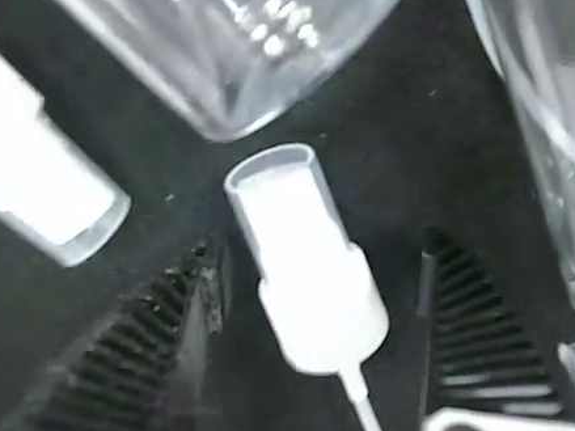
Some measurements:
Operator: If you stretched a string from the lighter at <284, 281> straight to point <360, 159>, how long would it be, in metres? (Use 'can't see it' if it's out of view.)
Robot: can't see it
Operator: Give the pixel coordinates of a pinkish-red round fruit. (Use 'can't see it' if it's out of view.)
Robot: can't see it
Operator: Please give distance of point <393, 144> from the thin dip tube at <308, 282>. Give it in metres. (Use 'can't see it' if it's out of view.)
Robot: 0.033
